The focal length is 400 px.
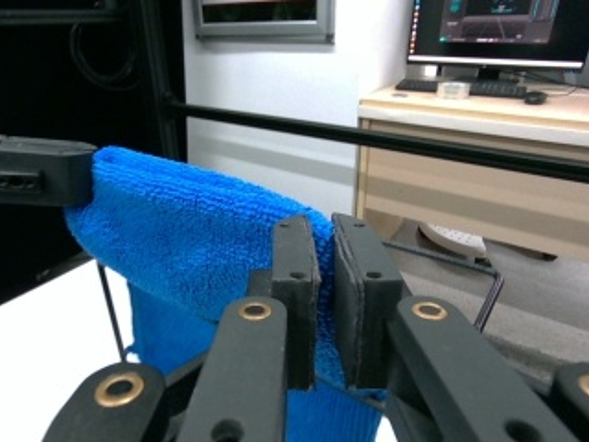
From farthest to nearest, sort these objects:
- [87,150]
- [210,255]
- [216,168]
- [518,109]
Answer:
[216,168], [518,109], [87,150], [210,255]

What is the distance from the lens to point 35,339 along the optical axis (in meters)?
0.531

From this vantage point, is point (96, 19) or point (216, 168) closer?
point (96, 19)

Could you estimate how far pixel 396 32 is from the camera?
1.563 m

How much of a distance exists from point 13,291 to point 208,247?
178.3 cm

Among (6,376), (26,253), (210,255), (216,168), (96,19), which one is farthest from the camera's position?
(216,168)

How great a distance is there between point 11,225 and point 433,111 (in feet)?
5.079

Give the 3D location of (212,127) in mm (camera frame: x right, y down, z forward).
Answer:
(-382, -433, 1851)

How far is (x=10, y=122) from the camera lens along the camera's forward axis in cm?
127.7

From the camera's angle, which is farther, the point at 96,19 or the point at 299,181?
the point at 299,181

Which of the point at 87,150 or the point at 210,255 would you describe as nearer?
the point at 210,255

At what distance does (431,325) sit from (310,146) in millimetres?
1551

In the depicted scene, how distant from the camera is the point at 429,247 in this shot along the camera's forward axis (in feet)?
6.285

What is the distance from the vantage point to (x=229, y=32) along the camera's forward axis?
5.160ft

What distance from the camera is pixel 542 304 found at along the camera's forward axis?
1555 mm

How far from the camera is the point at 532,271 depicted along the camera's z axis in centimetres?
175.1

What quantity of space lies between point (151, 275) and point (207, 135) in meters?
1.812

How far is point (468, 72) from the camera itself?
1.680 m

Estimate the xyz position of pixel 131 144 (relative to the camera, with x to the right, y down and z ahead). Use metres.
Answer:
(-0.675, -0.317, 1.635)

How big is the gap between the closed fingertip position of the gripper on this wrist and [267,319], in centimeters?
4.9

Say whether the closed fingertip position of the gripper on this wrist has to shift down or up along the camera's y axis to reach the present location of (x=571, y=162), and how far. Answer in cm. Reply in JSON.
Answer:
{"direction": "up", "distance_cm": 13.0}

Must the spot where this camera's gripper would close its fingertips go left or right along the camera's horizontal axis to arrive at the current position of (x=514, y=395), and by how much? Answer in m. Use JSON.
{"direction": "right", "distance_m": 0.021}

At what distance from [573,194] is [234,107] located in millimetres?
1268

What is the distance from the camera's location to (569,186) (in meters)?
1.172

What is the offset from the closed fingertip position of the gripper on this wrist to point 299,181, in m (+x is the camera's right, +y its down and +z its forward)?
(0.012, -0.173, 1.572)

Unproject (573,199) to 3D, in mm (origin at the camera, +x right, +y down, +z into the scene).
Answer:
(815, -62, 1182)

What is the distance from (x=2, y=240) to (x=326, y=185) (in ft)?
4.078
